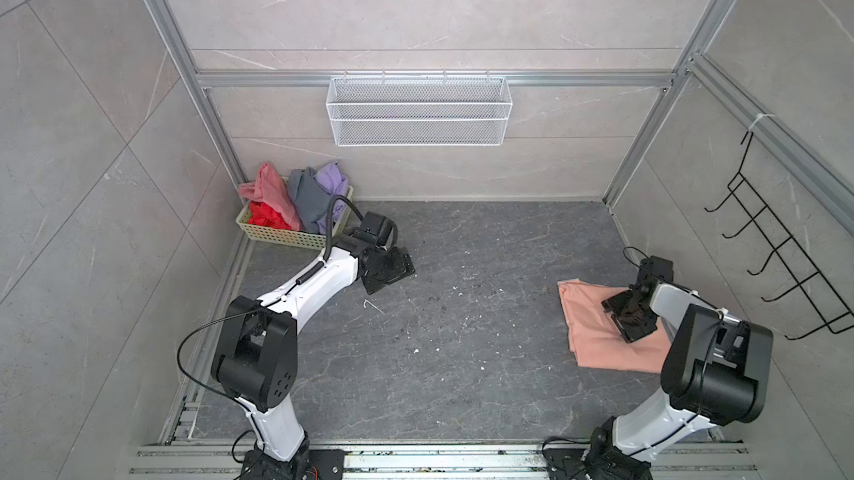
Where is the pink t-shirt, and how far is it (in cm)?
(267, 188), 106.7 cm
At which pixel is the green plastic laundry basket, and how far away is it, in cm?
(294, 237), 106.5 cm
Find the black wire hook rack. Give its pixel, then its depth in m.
(809, 294), 0.655 m
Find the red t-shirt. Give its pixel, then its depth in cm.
(259, 213), 101.1 cm
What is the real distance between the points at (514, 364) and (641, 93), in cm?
77.3
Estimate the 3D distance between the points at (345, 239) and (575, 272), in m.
0.703
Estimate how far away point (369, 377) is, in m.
0.872
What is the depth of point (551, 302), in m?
0.998
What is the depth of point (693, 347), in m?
0.488
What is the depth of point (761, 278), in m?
0.726
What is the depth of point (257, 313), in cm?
50.4
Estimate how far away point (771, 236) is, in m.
0.720
